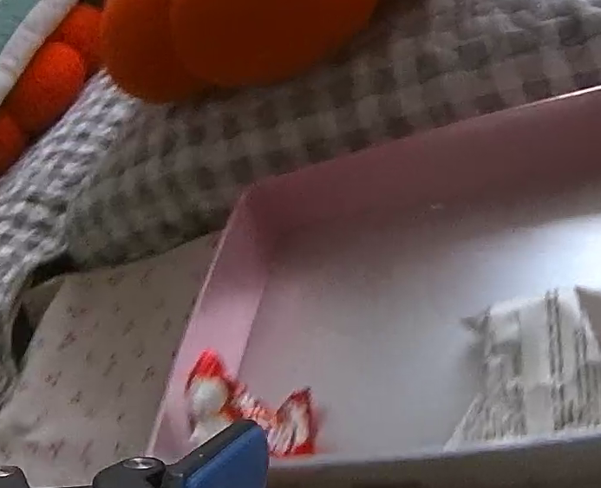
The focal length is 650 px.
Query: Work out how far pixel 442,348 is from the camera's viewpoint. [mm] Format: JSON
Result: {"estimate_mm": 312}
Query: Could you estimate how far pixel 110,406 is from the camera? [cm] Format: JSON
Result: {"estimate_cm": 44.3}
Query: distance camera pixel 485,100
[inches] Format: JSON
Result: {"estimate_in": 14.9}
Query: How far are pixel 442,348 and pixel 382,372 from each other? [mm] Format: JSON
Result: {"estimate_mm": 34}
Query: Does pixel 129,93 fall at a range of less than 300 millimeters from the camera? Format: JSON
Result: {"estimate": false}
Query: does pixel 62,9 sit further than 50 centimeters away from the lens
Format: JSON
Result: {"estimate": true}
